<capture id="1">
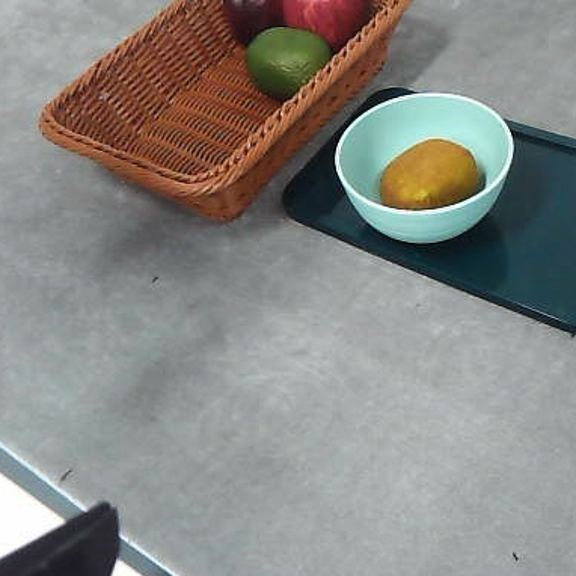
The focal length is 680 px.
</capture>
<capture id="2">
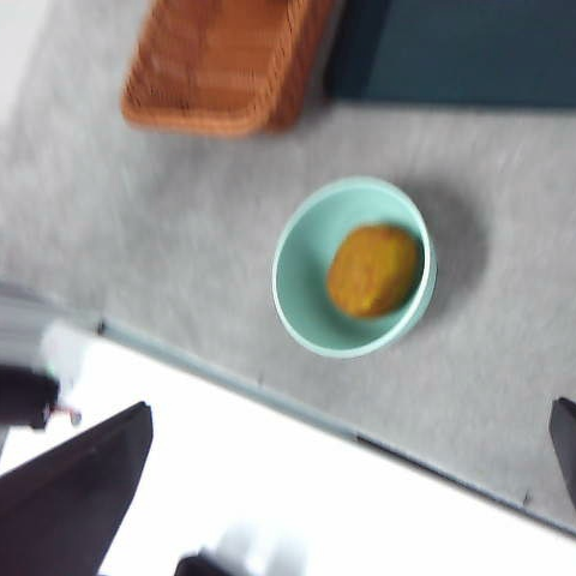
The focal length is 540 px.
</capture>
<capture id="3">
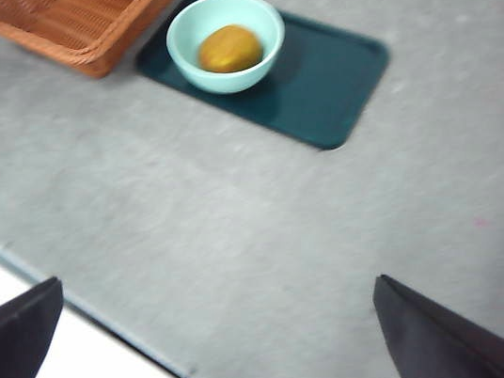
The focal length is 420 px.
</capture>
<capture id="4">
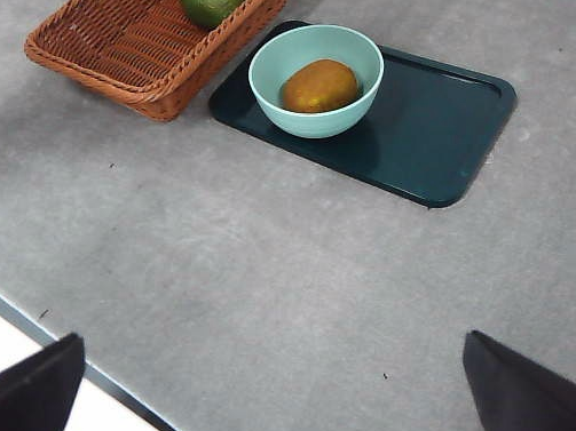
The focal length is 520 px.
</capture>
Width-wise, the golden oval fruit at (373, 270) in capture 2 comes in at 5.8 centimetres.
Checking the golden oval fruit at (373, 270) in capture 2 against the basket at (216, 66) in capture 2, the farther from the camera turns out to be the basket.
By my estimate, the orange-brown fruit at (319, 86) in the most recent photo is 46.3 centimetres from the camera.
